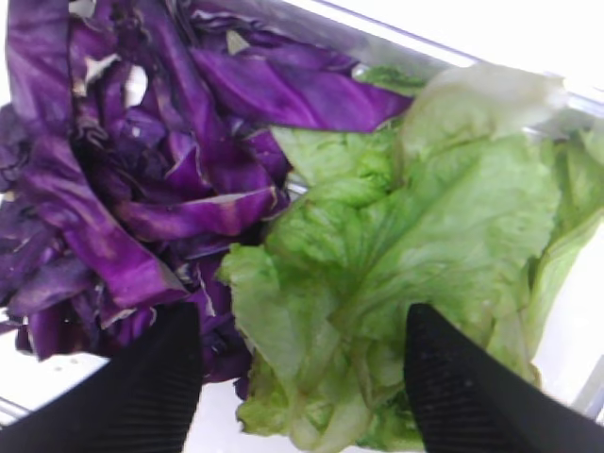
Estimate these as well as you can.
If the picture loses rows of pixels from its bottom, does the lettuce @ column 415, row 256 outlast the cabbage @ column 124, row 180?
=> no
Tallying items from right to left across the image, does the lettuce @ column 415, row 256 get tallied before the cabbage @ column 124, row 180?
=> yes
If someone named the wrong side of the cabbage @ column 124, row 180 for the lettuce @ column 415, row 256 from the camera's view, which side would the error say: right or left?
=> left
